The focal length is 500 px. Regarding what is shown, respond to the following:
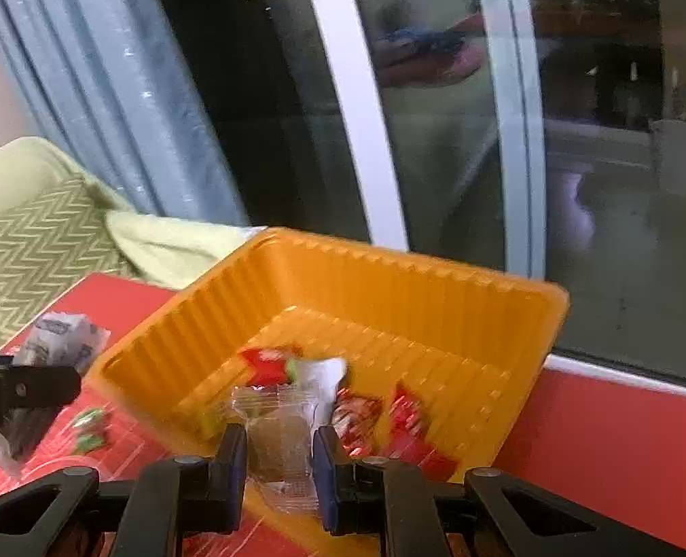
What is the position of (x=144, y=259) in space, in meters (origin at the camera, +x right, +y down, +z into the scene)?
(-0.472, -0.049, 1.149)

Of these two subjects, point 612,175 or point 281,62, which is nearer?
point 612,175

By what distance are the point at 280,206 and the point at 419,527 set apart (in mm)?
1469

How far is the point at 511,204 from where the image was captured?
1013 mm

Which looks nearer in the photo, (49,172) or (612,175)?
(612,175)

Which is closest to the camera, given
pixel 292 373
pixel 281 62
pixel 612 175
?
pixel 292 373

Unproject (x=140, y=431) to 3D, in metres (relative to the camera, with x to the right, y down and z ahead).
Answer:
(-0.155, 0.118, 0.358)

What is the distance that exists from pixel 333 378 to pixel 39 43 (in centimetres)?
122.5

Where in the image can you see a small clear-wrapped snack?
(278, 439)

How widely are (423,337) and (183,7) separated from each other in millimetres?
1171

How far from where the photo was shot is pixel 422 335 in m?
0.375

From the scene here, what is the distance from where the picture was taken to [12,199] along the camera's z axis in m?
1.042

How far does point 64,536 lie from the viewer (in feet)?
0.199

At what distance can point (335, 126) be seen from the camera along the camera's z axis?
134.8 cm

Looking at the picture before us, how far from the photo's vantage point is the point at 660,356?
105.9cm

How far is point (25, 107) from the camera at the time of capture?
123.6 cm

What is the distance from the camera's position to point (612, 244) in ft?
3.221

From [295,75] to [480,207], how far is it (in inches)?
24.80
